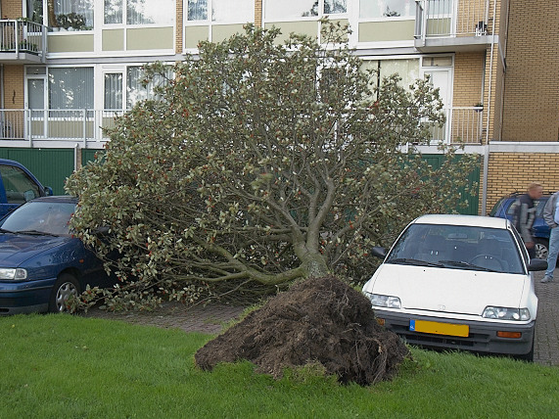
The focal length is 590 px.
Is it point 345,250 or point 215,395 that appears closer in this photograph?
point 215,395

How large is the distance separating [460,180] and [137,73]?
1442cm

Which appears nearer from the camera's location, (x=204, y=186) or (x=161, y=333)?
(x=161, y=333)

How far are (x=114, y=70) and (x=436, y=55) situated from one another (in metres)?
11.1

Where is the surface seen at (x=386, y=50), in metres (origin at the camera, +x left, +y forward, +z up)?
(-3.30, 18.43, 4.92)

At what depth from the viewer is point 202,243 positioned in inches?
320

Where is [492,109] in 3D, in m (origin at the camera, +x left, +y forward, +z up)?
(-6.12, 17.11, 2.88)

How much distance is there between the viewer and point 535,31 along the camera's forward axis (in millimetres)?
20988

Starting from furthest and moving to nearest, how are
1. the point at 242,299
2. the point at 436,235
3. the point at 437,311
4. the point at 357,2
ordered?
the point at 357,2
the point at 242,299
the point at 436,235
the point at 437,311

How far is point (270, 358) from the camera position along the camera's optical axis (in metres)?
4.81

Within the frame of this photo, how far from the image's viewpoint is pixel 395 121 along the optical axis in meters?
9.38

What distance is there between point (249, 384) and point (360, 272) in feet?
14.6

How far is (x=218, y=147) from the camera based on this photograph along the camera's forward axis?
8569 millimetres

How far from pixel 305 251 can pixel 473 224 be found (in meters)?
2.22

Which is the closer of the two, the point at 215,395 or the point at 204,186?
the point at 215,395

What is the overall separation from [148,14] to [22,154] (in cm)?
674

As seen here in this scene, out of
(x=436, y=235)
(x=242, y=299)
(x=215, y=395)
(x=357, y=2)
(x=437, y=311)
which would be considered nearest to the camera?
(x=215, y=395)

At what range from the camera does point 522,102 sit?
2123cm

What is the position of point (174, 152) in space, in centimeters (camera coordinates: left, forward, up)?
(146, 827, 80)

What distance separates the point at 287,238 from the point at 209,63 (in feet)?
9.59

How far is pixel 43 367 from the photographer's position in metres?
5.17

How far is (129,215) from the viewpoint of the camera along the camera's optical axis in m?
8.13

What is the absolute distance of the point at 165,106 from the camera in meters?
9.12
